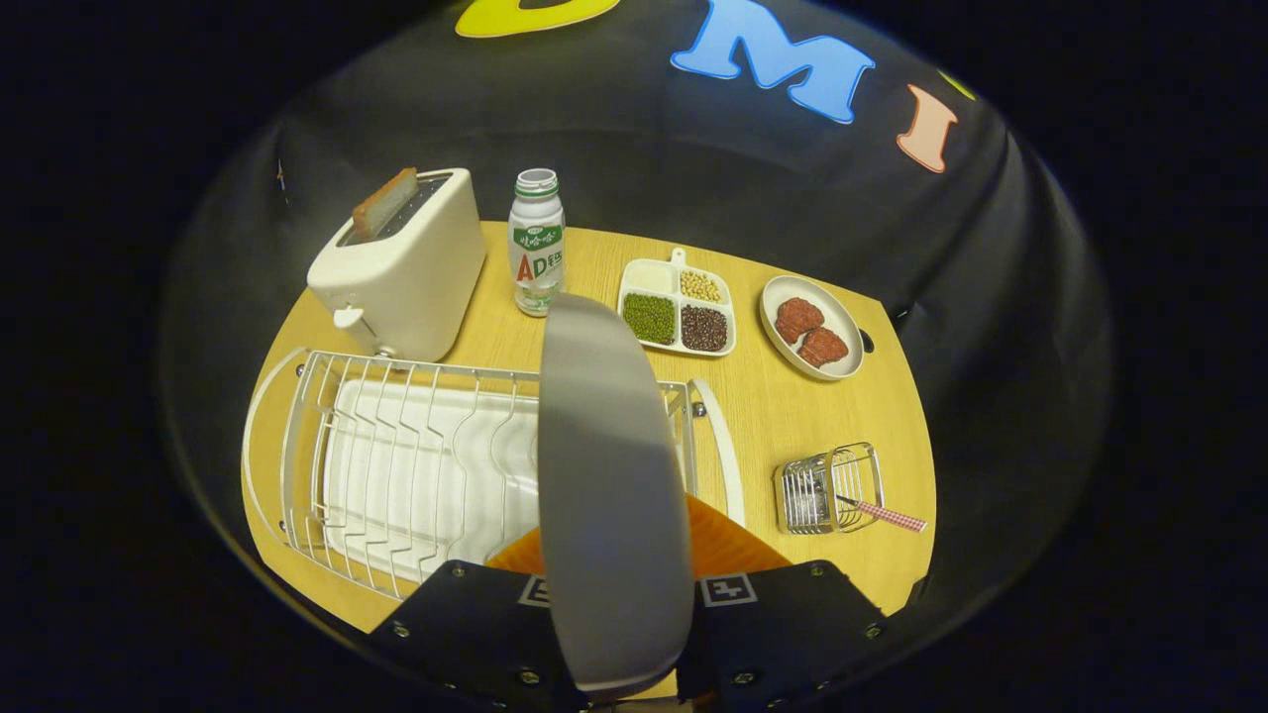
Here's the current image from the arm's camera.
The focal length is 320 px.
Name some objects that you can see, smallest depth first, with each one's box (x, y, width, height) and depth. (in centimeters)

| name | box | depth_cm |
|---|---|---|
| white toaster | [307, 168, 179, 193] | 19.4 |
| metal wire basket | [774, 443, 111, 91] | 22.5 |
| white bottle | [508, 168, 58, 149] | 23.3 |
| white divided plate | [616, 248, 121, 108] | 41.3 |
| white divided plate | [759, 275, 105, 105] | 46.2 |

